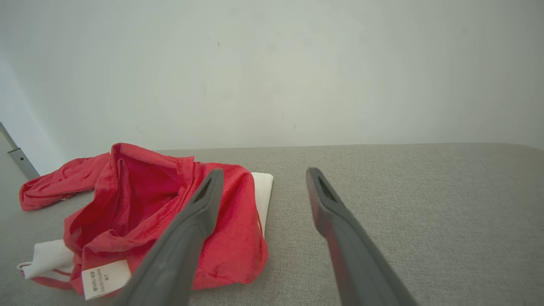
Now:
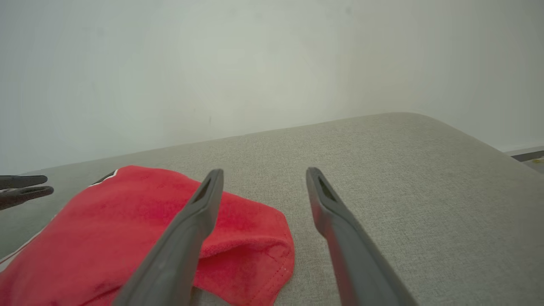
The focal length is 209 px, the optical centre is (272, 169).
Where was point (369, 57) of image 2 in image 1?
[481, 79]
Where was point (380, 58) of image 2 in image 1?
[494, 81]
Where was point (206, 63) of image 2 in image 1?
[305, 75]
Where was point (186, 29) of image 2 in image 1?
[293, 44]
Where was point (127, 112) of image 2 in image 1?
[227, 113]
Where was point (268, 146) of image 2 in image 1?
[365, 161]
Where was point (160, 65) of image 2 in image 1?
[263, 74]
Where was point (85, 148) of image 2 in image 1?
[187, 139]
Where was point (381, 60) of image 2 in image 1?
[495, 84]
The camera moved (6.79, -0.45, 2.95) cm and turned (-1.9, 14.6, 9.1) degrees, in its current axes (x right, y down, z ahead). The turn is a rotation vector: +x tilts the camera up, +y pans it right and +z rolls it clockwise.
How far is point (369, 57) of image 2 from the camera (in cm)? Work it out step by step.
Same point in image 1: (481, 79)
Lens distortion: too large to triangulate
Estimated depth ≈ 51.9 cm
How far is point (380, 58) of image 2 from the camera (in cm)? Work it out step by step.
Same point in image 1: (494, 81)
Lens distortion: too large to triangulate
Estimated depth ≈ 52.0 cm
